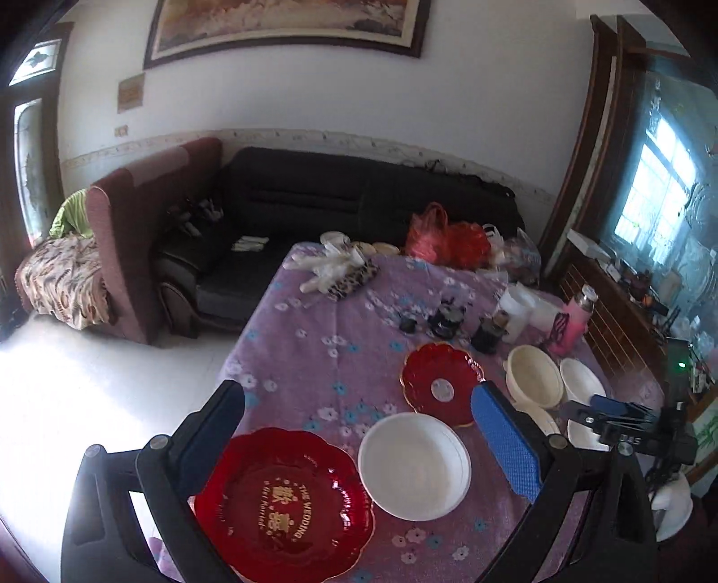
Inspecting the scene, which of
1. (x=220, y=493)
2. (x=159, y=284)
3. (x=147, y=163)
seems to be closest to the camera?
(x=220, y=493)

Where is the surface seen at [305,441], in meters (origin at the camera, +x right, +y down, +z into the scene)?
(-0.066, 0.173, 0.307)

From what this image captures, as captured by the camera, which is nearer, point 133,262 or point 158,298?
point 133,262

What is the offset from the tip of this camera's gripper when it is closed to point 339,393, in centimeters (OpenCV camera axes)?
(-3.0, 10.7, 28.5)

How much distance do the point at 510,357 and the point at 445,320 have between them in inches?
5.90

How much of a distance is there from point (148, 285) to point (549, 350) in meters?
1.617

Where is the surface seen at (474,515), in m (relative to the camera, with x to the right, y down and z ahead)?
(0.163, 0.300, 0.278)

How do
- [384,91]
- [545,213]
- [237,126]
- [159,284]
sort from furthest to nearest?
[545,213], [237,126], [384,91], [159,284]

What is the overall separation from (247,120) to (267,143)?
224 millimetres

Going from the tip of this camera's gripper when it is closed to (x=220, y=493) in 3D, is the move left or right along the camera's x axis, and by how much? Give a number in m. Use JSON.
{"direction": "left", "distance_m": 0.163}

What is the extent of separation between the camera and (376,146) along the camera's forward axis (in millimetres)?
1495

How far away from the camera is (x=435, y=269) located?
0.743m

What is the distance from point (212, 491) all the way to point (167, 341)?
136.3 cm

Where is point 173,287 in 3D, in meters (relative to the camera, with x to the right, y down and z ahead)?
(-0.891, -0.072, 1.116)

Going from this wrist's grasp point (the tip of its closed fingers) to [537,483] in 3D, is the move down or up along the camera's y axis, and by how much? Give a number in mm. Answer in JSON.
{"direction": "down", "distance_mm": 17}

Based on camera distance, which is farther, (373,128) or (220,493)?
(373,128)

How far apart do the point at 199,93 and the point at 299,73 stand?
698 mm

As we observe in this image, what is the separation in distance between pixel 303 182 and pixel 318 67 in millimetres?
762

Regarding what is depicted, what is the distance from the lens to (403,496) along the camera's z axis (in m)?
0.286

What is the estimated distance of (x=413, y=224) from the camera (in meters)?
1.280

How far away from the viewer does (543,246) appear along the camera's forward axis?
155.9cm

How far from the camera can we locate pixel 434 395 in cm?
43.8

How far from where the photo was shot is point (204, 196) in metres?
1.327

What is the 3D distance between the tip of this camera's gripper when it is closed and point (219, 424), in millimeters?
69

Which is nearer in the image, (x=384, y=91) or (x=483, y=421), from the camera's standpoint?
(x=483, y=421)

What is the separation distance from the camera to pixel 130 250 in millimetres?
884

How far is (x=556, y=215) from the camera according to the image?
1414mm
